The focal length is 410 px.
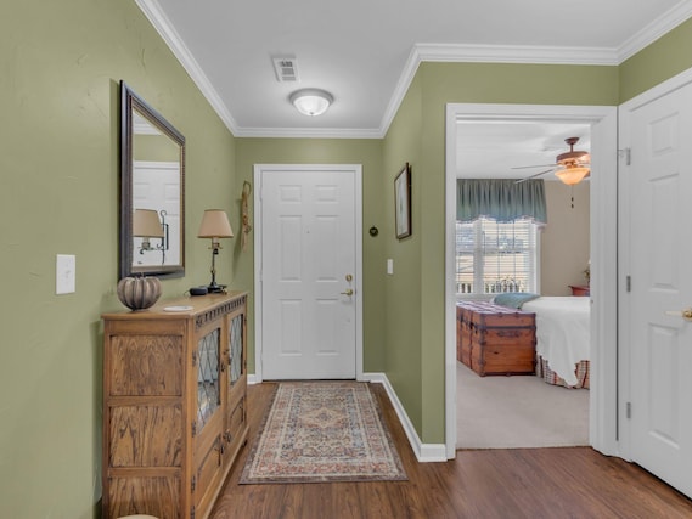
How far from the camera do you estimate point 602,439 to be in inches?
98.0

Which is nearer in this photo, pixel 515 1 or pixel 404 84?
pixel 515 1

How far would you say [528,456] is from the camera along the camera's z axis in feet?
8.08

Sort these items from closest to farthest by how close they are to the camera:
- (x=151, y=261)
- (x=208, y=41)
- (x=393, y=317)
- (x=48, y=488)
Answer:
(x=48, y=488) < (x=151, y=261) < (x=208, y=41) < (x=393, y=317)

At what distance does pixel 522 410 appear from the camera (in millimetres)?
3196

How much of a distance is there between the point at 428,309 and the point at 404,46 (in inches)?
60.8

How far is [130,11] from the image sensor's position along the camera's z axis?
1805 mm

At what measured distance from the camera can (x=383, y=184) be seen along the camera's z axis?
3.89 meters

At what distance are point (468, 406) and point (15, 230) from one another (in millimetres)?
3130

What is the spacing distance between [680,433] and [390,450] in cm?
148

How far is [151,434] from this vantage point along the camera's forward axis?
1.53 metres

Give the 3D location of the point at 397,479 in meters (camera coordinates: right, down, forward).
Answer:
(0.27, 1.17, 2.18)

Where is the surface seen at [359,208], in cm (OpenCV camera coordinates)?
(13, -49, 393)

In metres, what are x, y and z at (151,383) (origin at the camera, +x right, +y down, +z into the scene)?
(-0.72, 0.46, 1.51)

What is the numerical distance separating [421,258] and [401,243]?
0.68 meters

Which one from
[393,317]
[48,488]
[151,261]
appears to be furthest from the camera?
[393,317]

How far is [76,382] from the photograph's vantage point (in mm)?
1413

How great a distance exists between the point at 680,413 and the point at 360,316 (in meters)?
2.43

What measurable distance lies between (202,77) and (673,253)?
2.94 meters

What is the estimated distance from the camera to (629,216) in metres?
2.36

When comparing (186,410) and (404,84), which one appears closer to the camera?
(186,410)

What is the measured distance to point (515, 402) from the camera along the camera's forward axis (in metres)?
3.36

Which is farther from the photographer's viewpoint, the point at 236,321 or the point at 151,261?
the point at 236,321
